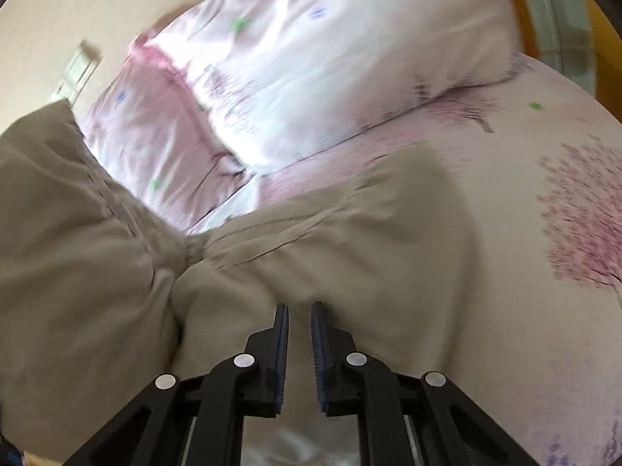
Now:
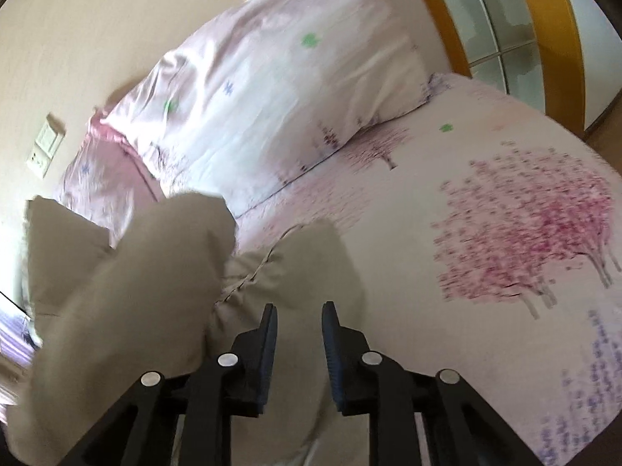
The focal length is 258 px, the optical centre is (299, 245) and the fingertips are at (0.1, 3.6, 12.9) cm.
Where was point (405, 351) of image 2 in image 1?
[519, 328]
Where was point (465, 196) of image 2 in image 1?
[564, 176]
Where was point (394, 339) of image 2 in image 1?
[507, 313]
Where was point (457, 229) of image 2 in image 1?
[560, 207]
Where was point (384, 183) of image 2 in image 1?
[482, 145]
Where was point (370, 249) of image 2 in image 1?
[477, 212]
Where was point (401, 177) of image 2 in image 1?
[499, 143]
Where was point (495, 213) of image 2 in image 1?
[590, 200]
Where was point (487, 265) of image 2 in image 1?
[587, 249]
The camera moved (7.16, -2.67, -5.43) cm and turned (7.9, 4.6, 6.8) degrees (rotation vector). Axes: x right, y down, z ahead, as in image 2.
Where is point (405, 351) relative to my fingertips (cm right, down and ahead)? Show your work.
Same point in image 1: (519, 328)
Lens distortion: too large to triangulate
Depth ~ 18.4 cm
Right of the camera ~ 8.7 cm
Down from the camera ~ 8.6 cm
Offset = (right, down, depth) - fingertips = (8.7, 8.6, 18.4) - (0.1, 3.6, 12.9) = (8.6, 5.0, 5.5) cm
Between the fingers? no
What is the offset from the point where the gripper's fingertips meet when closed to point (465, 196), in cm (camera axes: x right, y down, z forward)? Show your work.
Same point in image 1: (564, 176)
Lens distortion: too large to triangulate
Depth ~ 23.5 cm
Right of the camera ~ 18.2 cm
Down from the camera ~ -5.4 cm
Offset = (right, down, depth) - fingertips = (18.2, -5.4, 23.5) - (0.1, 3.6, 12.9) = (18.1, -9.0, 10.6) cm
Between the fingers? no
